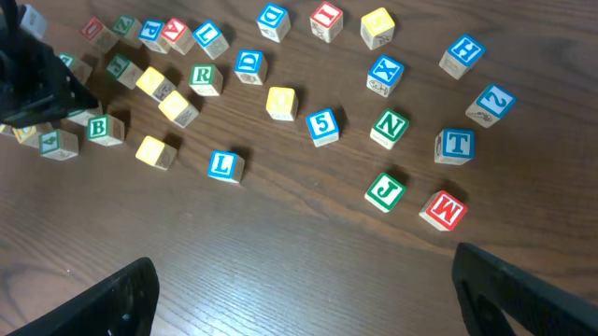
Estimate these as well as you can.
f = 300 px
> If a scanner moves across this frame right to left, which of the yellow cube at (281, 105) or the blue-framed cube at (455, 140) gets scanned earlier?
the blue-framed cube
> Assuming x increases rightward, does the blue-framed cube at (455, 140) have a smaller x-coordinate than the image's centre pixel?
no
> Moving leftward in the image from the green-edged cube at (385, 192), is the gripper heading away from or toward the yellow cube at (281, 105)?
toward
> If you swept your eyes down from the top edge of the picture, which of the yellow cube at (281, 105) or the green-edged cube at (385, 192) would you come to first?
the yellow cube
